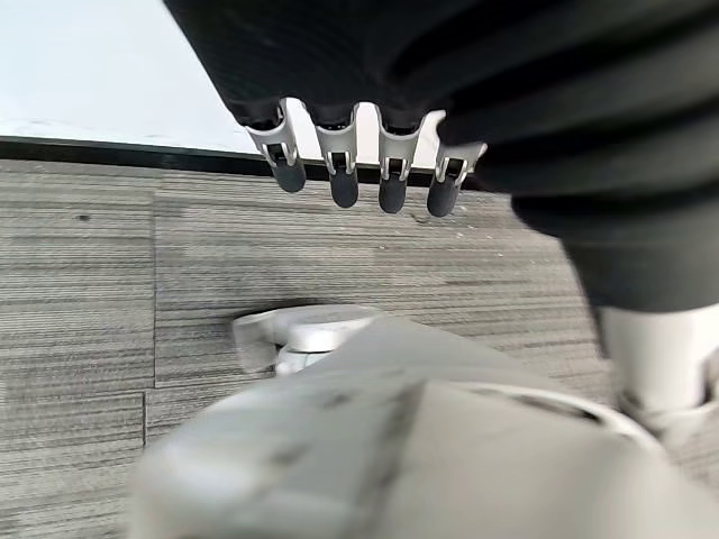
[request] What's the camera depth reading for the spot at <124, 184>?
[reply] It's 55 cm away.
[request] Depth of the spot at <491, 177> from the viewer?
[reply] It's 11 cm away.
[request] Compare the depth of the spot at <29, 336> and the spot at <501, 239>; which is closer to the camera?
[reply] The spot at <29, 336> is in front.
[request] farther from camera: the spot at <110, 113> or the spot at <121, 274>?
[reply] The spot at <121, 274> is farther.
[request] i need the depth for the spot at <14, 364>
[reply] About 48 cm.
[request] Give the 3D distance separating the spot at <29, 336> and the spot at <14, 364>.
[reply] Around 4 cm.
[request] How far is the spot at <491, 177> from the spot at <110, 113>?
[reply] Around 53 cm, point to point.
